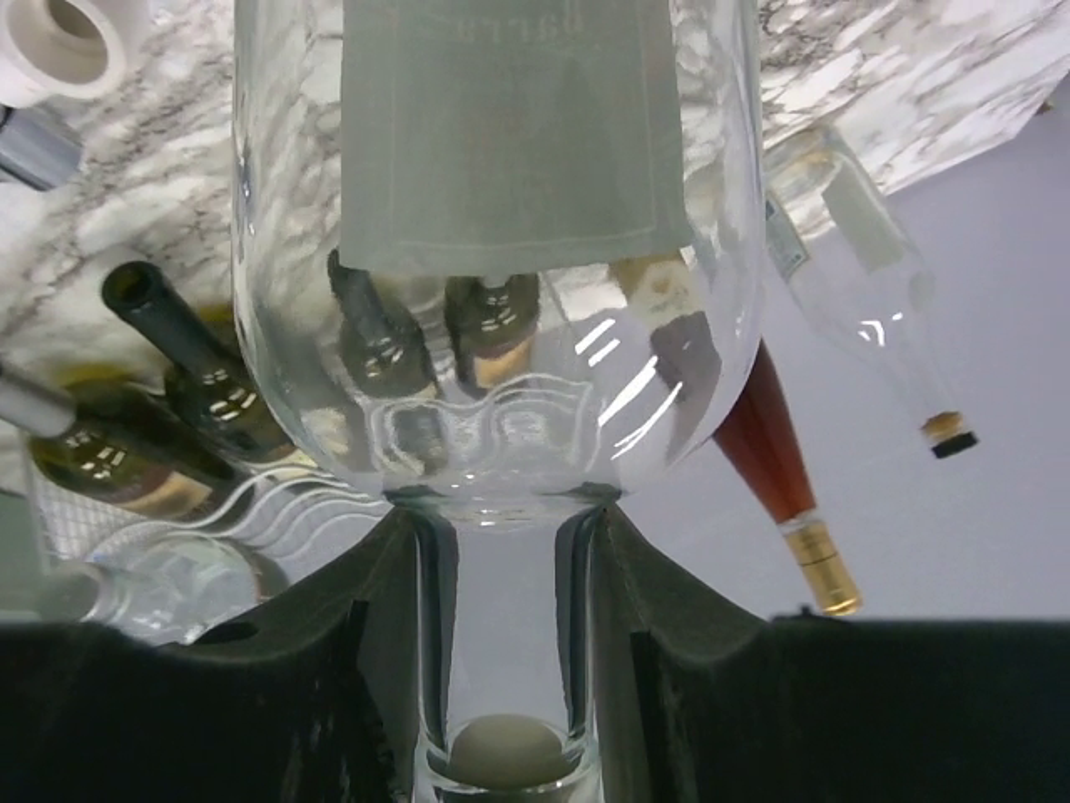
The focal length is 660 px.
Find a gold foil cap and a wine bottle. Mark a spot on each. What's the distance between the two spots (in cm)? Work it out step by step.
Gold foil cap: pixel (823, 567), depth ≈ 45.5 cm
Wine bottle: pixel (106, 442), depth ≈ 39.5 cm
Difference in the image plane ≈ 47.1 cm
Depth difference = 45.5 - 39.5 = 6.0 cm
Straight-line distance = √(difference in the image plane² + depth difference²) = √(47.1² + 6.0²) = 47.5 cm
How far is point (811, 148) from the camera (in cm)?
49.8
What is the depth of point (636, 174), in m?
0.095
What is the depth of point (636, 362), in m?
0.104
